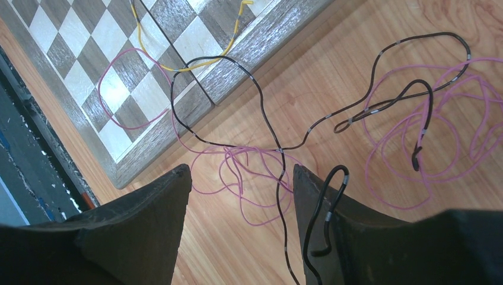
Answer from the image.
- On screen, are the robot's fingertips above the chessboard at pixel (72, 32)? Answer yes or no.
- No
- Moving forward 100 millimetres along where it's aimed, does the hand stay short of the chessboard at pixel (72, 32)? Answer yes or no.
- Yes
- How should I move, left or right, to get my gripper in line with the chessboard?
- Left
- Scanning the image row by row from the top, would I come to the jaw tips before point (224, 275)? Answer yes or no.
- Yes
